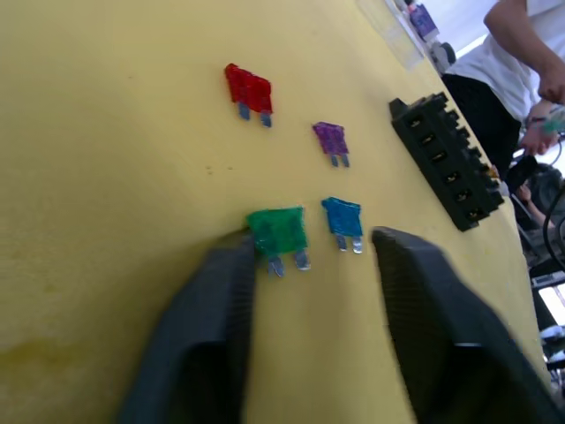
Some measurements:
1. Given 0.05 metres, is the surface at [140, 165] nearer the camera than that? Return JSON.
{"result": false}
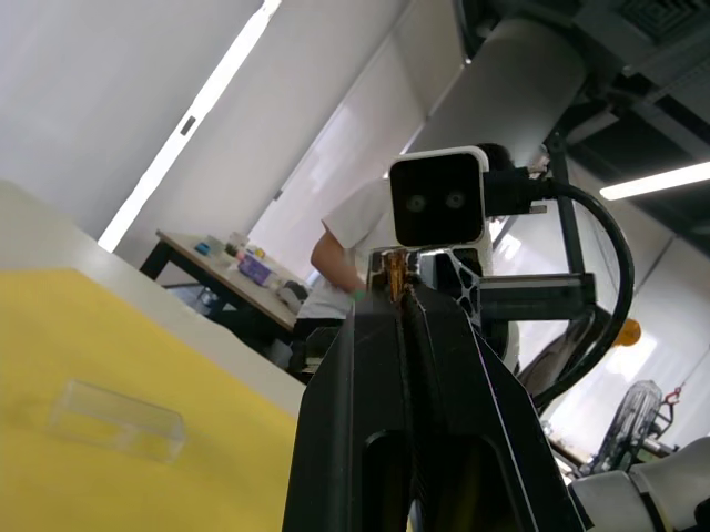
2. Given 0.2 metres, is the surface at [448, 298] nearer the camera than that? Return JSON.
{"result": true}
